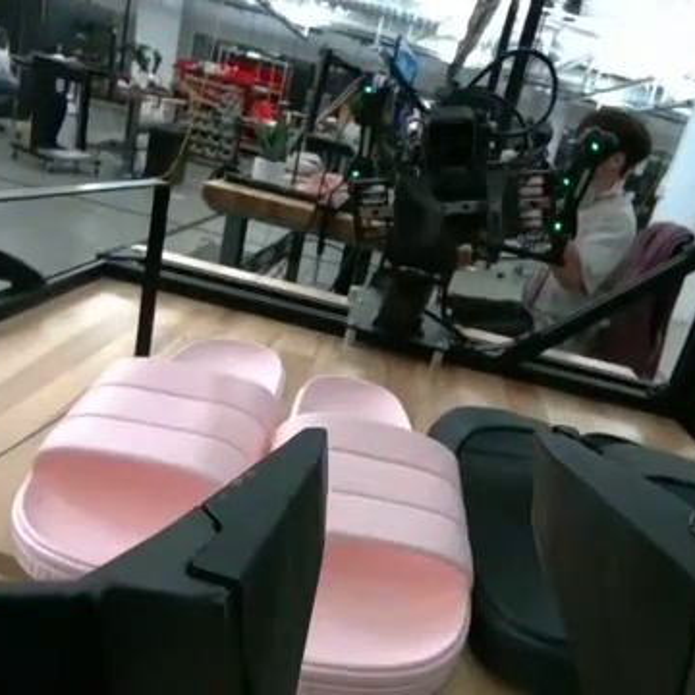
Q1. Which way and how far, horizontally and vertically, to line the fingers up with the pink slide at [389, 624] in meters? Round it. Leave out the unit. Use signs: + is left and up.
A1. (+0.01, -0.12)

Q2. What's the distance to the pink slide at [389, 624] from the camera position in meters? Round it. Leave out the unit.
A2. 0.23

